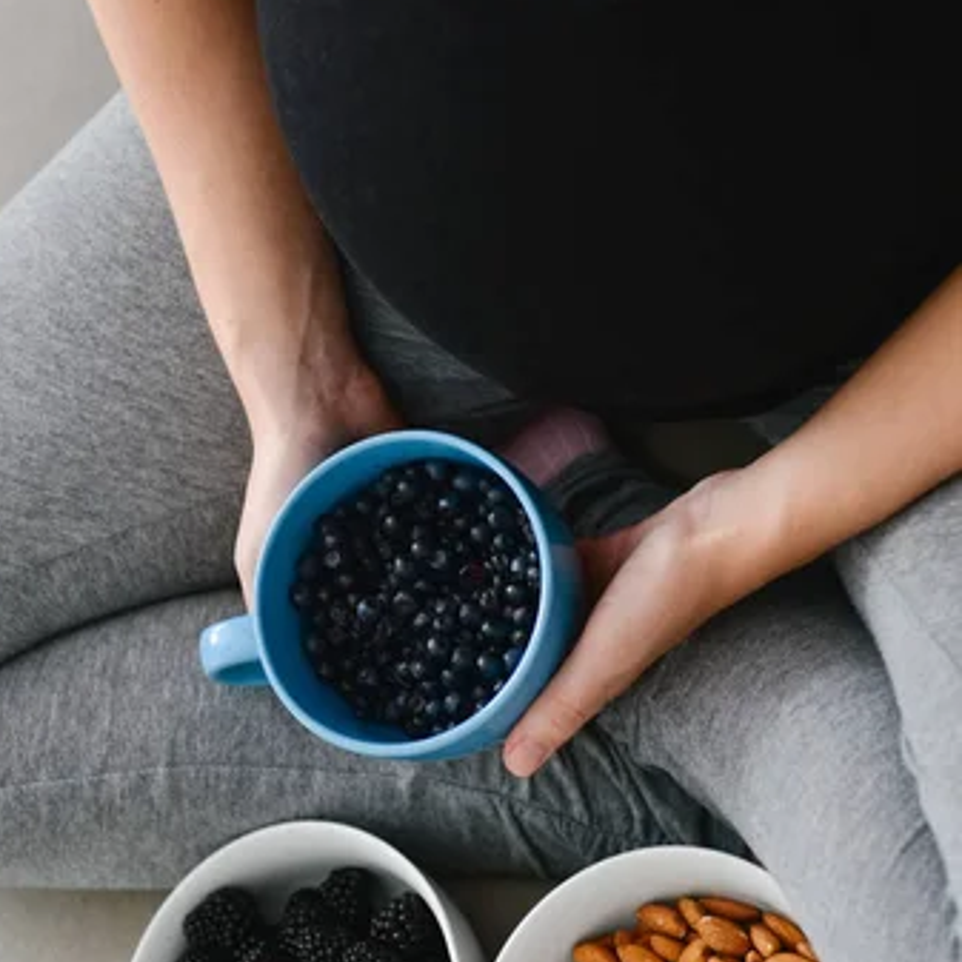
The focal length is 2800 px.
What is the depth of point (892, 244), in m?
0.848
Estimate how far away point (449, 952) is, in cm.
105.1
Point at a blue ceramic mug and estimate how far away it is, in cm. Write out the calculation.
Location: (281, 620)
Edge pixels: (201, 649), (578, 563)
Span in pixels = √((578 − 201)² + (649 − 563)²) = 387 px
Real span ≈ 12.8 cm
Depth = focal length × real span ÷ span in pixels = 2800 × 12.8 ÷ 387 = 92.6 cm
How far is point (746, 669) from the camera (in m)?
0.931
